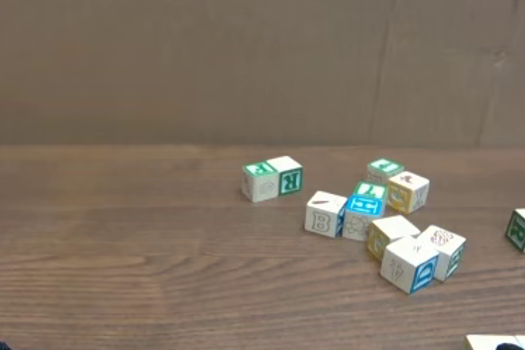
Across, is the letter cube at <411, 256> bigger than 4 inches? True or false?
false
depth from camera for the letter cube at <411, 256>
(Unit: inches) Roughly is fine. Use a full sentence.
The estimated depth of the letter cube at <411, 256> from the camera is 14 inches.
